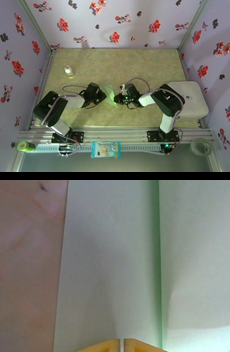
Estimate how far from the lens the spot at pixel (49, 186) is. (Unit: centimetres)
6.4

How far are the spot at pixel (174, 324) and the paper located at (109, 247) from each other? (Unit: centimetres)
5.9

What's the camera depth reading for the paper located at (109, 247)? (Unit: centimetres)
7.9

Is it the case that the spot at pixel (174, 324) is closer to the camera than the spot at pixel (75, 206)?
No.

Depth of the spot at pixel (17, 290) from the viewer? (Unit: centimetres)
6.4

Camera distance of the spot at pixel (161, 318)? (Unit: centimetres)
11.1

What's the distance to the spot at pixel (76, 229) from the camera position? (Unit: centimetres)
7.1

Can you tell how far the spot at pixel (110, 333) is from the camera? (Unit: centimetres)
9.0

